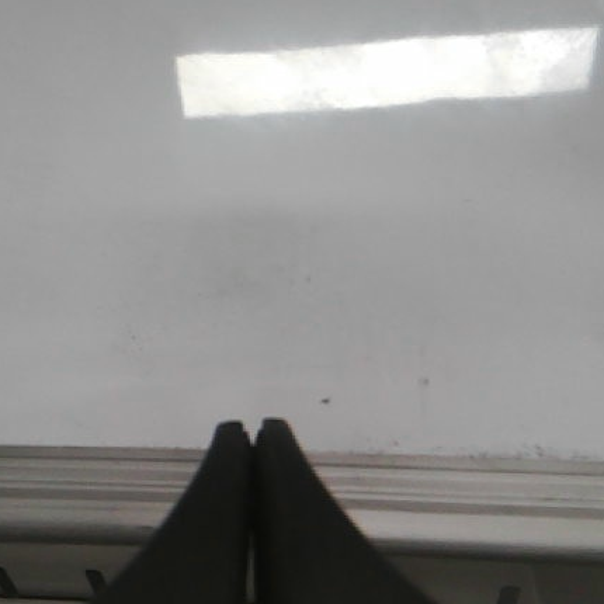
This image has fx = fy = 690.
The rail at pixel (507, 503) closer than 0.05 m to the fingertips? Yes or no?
No
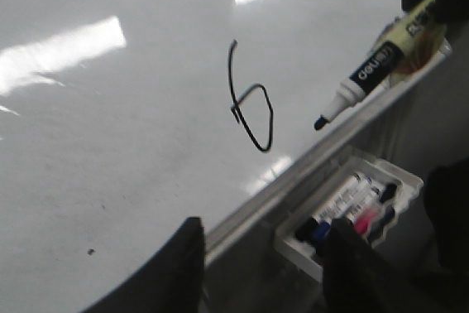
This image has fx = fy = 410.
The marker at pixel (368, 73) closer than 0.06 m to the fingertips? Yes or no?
No
